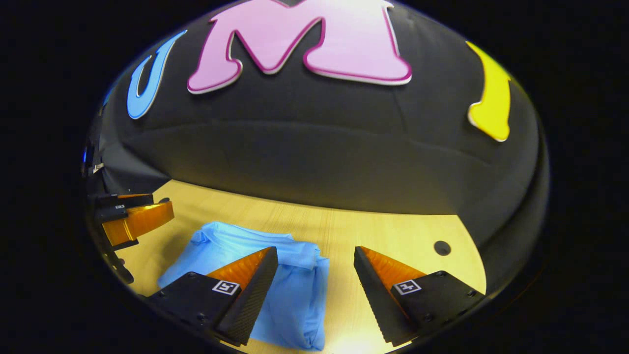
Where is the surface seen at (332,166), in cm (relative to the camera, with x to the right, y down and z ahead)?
(3.2, -3.0, 28.9)

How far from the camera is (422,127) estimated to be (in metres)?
0.201

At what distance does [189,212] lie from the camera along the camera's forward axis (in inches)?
13.25

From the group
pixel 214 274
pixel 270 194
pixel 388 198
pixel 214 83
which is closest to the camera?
pixel 214 274

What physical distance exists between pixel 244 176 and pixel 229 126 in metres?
0.148

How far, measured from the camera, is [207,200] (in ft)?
1.292

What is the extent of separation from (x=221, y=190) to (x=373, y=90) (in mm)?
476

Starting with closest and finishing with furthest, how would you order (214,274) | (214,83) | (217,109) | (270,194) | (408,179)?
(214,274)
(214,83)
(217,109)
(408,179)
(270,194)

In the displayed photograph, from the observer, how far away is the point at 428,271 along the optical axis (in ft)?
0.662

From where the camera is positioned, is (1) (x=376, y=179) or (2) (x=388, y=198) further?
(2) (x=388, y=198)

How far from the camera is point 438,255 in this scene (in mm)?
233

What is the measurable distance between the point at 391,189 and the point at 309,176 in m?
0.179

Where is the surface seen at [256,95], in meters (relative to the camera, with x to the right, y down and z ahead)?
(-0.092, -0.150, 0.197)

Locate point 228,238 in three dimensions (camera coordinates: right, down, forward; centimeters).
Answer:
(-18.3, 13.6, 27.4)

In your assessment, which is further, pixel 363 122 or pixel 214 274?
pixel 363 122

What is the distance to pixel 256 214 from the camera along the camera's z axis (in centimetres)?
36.7

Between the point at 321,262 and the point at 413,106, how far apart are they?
1.088 feet

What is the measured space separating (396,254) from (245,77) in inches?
17.74

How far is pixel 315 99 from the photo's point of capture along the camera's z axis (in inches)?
7.83

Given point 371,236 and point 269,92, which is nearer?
point 269,92

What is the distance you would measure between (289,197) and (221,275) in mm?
312

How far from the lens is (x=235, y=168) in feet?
1.081

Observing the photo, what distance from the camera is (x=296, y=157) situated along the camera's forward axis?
28.3 cm
